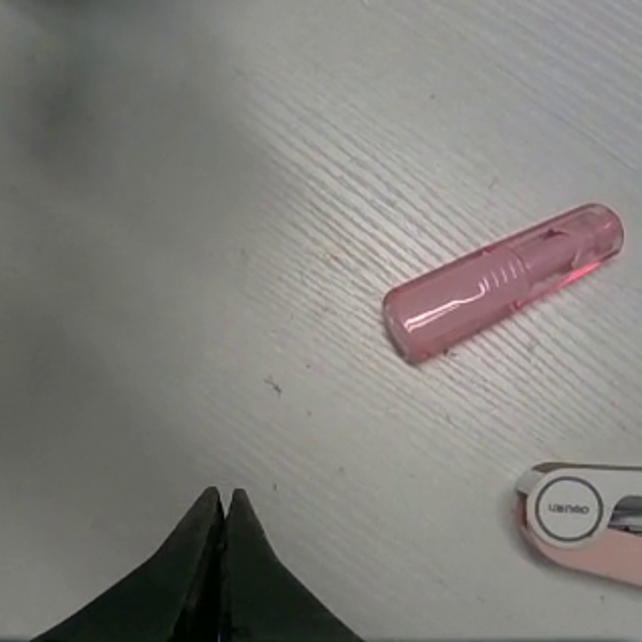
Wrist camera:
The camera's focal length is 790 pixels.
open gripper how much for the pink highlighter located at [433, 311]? Approximately 2.3 cm
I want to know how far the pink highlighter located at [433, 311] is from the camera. Approximately 27.1 cm
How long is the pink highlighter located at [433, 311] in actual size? Approximately 8.7 cm
